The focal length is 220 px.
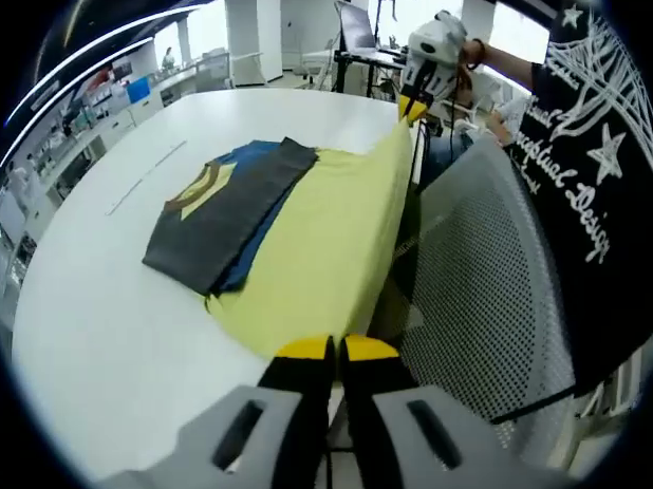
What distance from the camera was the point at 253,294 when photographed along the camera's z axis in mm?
246

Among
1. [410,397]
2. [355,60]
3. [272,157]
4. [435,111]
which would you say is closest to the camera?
[410,397]

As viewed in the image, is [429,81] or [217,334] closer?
[217,334]

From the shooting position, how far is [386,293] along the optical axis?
253mm

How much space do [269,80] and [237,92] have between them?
3.724m

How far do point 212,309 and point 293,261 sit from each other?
0.116m

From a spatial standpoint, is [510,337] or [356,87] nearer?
[510,337]

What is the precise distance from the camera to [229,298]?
0.792 feet

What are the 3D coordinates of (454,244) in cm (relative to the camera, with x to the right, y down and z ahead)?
(13.9, 0.0, 21.5)

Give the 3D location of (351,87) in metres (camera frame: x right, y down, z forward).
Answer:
(0.311, -2.089, 2.423)

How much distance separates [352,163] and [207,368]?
0.388 metres

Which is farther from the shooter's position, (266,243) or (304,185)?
(304,185)

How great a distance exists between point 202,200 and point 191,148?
0.251 m

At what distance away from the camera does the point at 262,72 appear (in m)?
3.036

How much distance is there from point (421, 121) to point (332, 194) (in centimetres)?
44.6

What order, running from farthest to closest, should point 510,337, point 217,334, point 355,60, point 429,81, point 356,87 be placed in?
point 356,87, point 355,60, point 429,81, point 217,334, point 510,337

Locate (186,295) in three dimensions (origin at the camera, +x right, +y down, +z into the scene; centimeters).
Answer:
(-17.9, 6.5, 24.0)

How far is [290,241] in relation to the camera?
0.950 feet

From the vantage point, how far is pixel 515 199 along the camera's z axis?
0.149 metres

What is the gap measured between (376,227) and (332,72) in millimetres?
2916

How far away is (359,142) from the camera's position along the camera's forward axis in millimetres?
443

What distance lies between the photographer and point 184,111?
67.2 centimetres

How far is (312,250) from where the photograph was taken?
0.280 m
